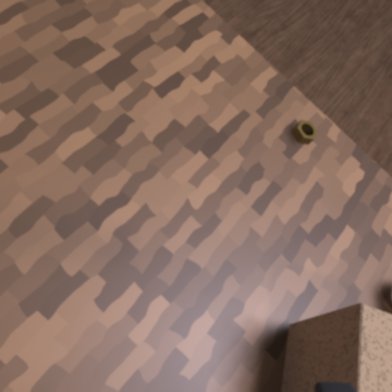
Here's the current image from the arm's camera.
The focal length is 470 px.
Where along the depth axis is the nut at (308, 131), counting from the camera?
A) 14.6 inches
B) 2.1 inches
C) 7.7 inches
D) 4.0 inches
A) 14.6 inches
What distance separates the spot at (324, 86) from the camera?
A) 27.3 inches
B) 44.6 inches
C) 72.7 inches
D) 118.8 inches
C) 72.7 inches
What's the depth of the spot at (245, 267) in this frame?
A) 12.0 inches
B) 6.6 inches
A) 12.0 inches
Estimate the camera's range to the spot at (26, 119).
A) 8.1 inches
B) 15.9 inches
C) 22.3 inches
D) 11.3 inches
D) 11.3 inches
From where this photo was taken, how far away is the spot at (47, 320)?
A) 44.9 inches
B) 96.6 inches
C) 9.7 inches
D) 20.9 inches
C) 9.7 inches
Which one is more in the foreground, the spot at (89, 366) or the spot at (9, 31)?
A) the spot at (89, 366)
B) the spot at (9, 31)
A) the spot at (89, 366)
